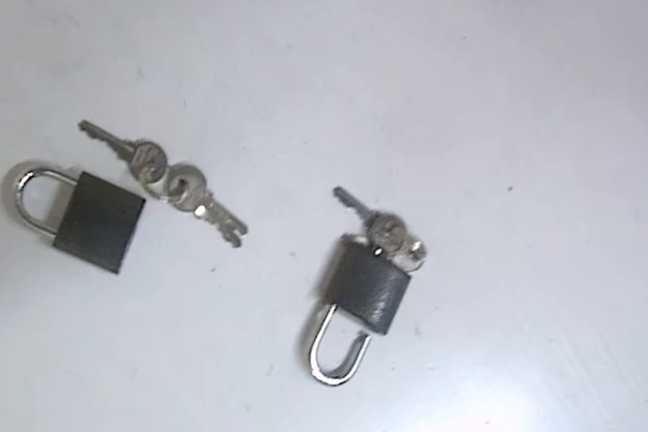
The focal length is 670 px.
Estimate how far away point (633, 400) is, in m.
0.33
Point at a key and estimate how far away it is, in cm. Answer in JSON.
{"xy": [189, 195], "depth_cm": 28.3}
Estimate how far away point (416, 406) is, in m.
0.30
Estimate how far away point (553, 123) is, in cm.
32.7
